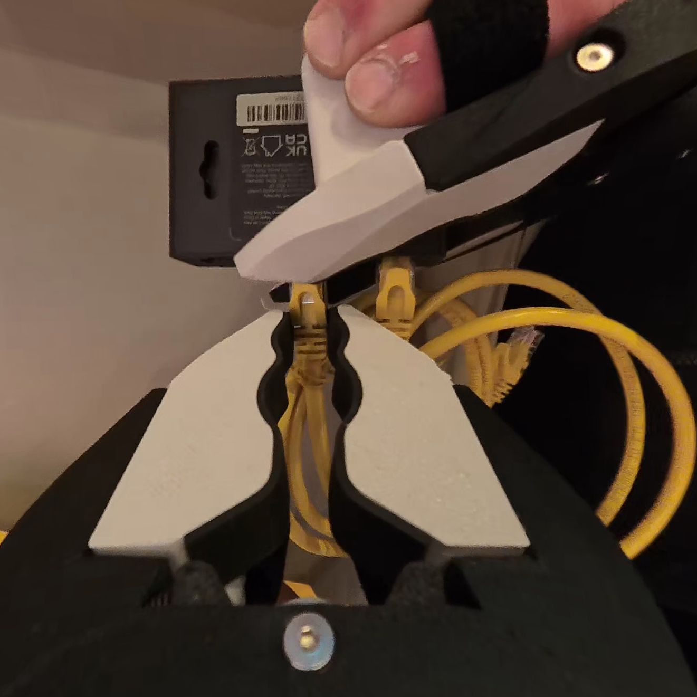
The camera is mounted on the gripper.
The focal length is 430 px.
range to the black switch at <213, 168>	13 centimetres
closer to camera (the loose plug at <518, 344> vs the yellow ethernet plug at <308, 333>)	the yellow ethernet plug
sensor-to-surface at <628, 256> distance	30 centimetres
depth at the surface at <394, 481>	7 centimetres
